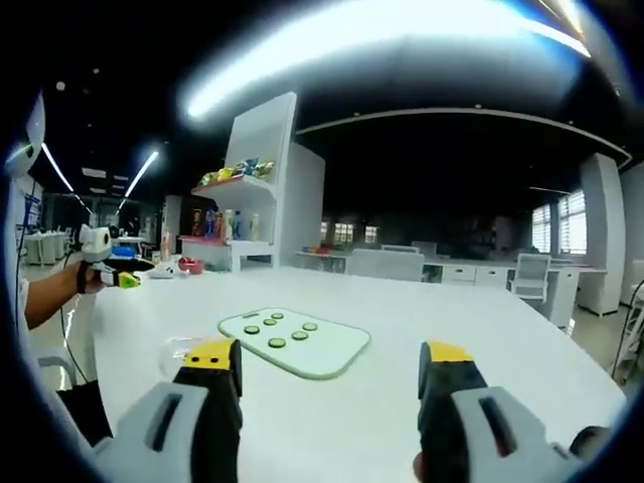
[request] Are the camera and the dish seen at (181, 350) more than 0.12 metres apart?
[reply] yes
[request] Between the point at (189, 264) and the point at (295, 171), what's closest to the camera?
[reply] the point at (189, 264)
[request] Estimate how far from the lens the point at (251, 227) is. Measure in metres.
[reply] 1.31 metres
[request] Estimate the distance from the camera to the point at (462, 102). Measure in metres.
[reply] 1.98 metres
[request] For the point at (206, 242) and the point at (375, 83), which is farther from the camera?
[reply] the point at (375, 83)
[request] The point at (430, 245) is how far from the camera (metres)?
[reply] 3.27 metres
[request] How far is the point at (462, 102) away from the dish seen at (181, 350) (metres)?
[reply] 3.33 metres
